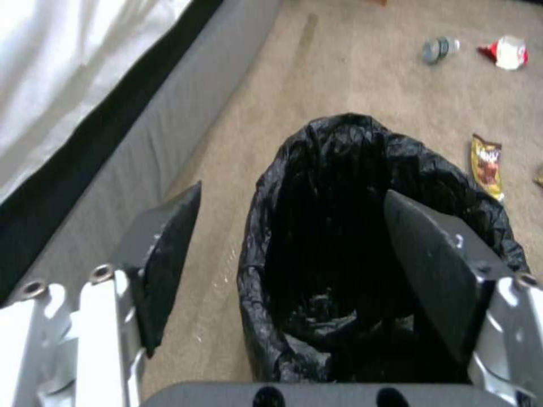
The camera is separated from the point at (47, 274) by 35 centimeters.
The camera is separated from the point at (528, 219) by 65 centimeters.
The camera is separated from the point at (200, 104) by 65 centimeters.
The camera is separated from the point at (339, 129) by 33 centimeters.
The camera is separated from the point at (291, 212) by 34 centimeters.
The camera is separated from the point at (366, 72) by 94 centimeters.
